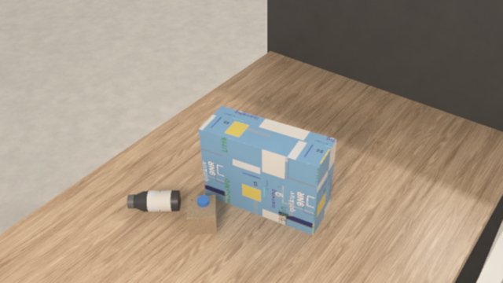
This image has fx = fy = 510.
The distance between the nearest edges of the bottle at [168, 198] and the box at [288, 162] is 54 millimeters.
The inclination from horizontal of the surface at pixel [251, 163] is 90 deg.
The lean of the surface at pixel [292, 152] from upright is 90 deg.
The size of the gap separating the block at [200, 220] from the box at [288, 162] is 30 millimeters.
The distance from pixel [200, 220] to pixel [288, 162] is 216 millimeters.
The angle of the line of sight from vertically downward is 51 deg.
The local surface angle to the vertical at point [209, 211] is 89 deg.
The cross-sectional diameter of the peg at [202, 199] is 25 millimeters.
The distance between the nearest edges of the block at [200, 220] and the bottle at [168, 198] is 22 millimeters.
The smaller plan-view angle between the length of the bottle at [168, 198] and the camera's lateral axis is 0 deg.
